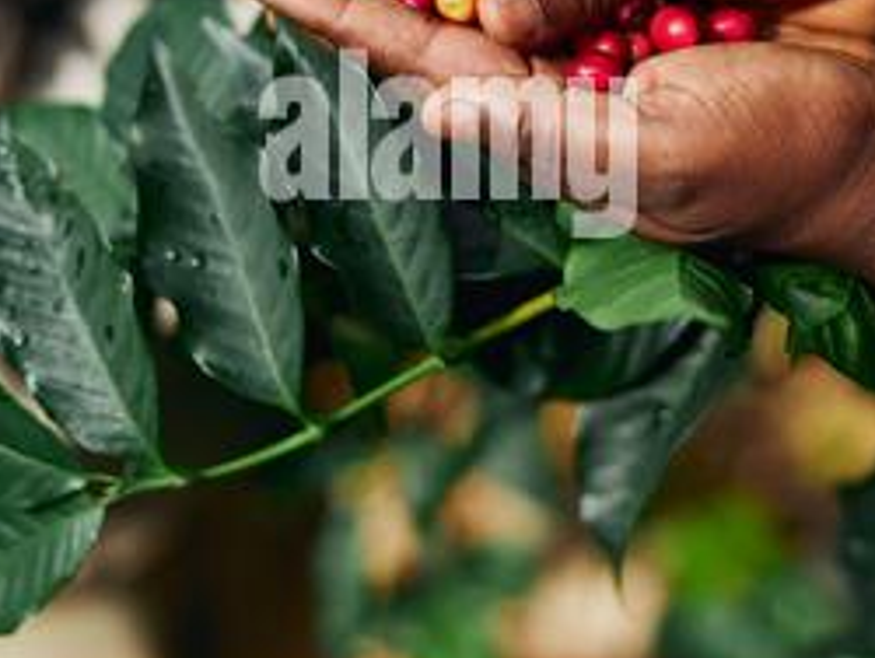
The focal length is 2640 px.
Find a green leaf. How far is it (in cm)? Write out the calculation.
Position in the image: (215, 239)
Edges: (155, 43), (288, 411)
Size in the image = √((288 − 155)² + (411 − 43)²) = 391 px
True size ≈ 10.0 cm
Distance = focal length × true size ÷ size in the image = 2640 × 10.0 ÷ 391 = 67.5 cm
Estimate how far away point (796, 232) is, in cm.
63.7
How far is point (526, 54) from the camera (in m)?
0.66
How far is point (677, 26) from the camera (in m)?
0.69
